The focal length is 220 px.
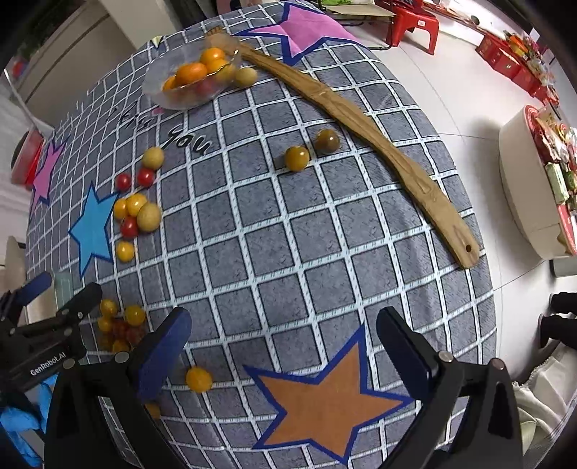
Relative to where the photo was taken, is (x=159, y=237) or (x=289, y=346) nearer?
(x=289, y=346)

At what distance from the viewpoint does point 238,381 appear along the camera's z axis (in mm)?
168

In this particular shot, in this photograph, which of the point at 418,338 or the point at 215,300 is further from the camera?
the point at 215,300

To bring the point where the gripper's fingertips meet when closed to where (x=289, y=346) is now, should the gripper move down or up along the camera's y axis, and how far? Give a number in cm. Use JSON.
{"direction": "down", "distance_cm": 4.5}

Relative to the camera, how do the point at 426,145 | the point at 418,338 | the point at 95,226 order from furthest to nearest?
the point at 95,226
the point at 426,145
the point at 418,338

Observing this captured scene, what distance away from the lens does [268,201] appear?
0.610 feet

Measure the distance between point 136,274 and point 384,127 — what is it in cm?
29.3

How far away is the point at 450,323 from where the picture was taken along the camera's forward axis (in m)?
0.15

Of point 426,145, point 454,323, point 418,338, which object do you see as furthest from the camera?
point 426,145

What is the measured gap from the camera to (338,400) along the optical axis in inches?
6.16

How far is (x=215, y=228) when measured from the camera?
18.8cm

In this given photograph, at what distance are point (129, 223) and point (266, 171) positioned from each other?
0.472 feet

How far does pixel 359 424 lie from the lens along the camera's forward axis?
0.15 m

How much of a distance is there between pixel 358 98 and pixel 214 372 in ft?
1.02

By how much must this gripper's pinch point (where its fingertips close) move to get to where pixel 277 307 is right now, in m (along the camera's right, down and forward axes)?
(-0.005, 0.012, 0.045)

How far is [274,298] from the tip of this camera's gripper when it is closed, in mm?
47

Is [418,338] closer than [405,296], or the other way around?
[418,338]

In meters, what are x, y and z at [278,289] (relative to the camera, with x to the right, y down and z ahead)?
(-0.004, 0.034, 0.176)

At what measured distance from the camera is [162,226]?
0.638 ft

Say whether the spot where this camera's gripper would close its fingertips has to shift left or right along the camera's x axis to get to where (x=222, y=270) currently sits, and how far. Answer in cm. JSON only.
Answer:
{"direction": "left", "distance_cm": 5.2}

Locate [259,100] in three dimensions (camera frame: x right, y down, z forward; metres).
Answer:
(-0.025, -0.157, 0.202)

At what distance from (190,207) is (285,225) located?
9.1 cm

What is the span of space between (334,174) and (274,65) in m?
0.17

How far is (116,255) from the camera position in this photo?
198mm

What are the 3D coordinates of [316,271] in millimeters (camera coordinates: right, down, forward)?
(27, 20, 175)

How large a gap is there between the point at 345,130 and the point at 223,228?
14.8cm

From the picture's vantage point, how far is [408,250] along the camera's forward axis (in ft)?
0.55
